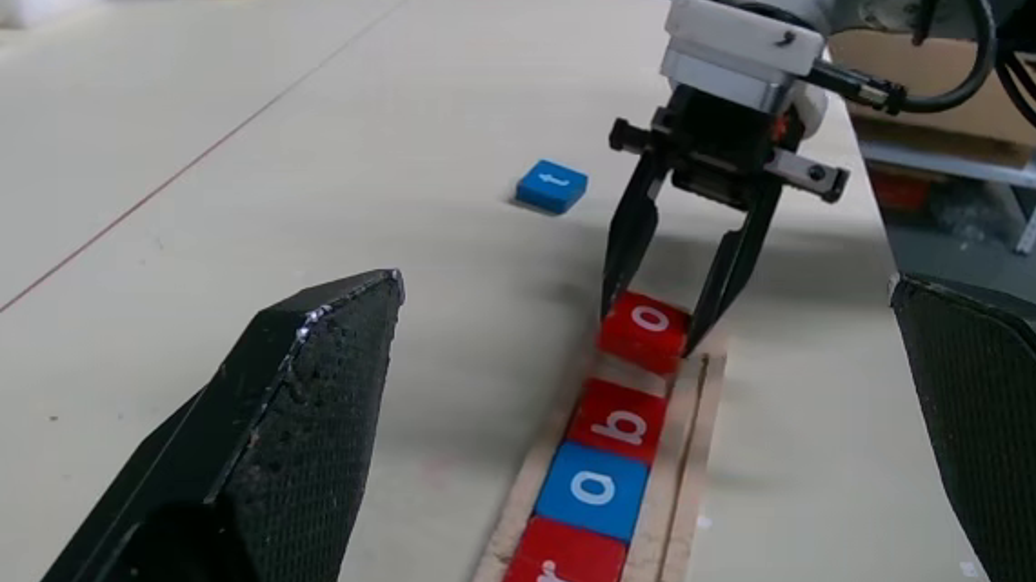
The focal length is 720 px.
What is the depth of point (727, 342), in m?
0.32
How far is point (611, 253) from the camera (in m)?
0.29
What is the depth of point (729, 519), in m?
0.24
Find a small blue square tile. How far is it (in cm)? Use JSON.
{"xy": [591, 491], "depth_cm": 23.7}
